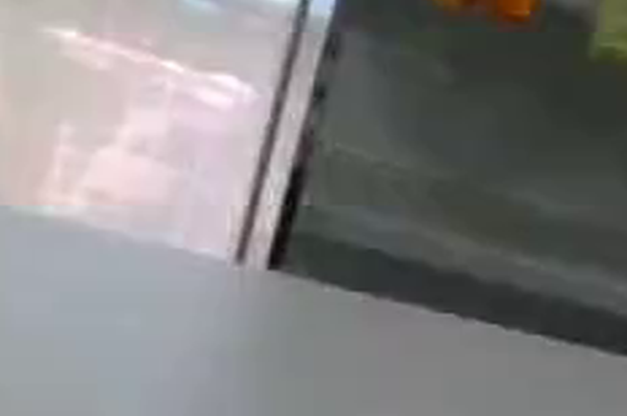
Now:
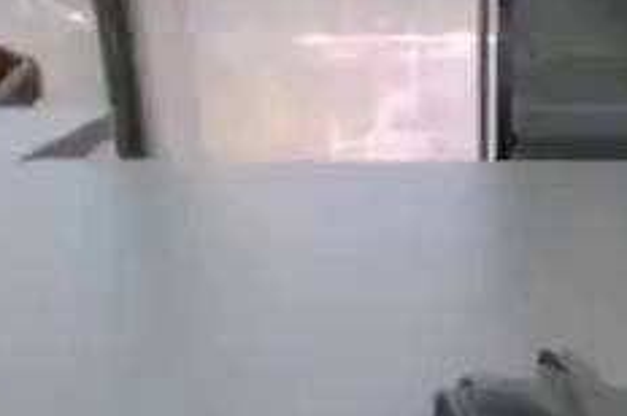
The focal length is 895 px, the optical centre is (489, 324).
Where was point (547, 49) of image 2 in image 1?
[335, 142]
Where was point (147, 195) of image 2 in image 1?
out of view
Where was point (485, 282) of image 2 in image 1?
out of view
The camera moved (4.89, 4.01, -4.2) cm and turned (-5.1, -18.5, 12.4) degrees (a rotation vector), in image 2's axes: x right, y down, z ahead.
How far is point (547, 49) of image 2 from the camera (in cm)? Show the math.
Match in image 1: (335, 142)
Lens distortion: small
Without the rotation = (335, 142) rotated by (5.1, 18.5, -12.4) degrees = (579, 66)
Shift in x = 579 - 547 = 32 px
Pixels from centre = 579 - 489 = 90 px
Depth = (focal length * move right - pixels from centre * move ahead) / shift = (895 * 4.89 - 90 * (-4.2)) / 32 = (4376.55 - (-378)) / 32 = 4754.55 / 32 = 148.6 cm
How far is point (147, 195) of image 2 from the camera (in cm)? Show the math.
Match in image 1: out of view, so can't triangulate
Depth ~ 53.0 cm
